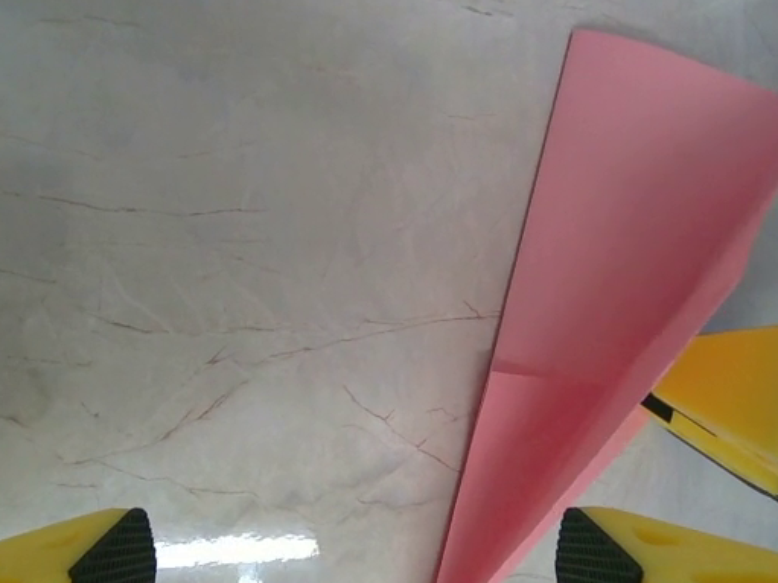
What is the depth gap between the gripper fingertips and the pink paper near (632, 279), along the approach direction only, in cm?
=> 11.5 cm
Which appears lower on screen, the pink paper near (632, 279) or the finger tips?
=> the finger tips
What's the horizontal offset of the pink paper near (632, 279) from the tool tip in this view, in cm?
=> right: 9.4 cm
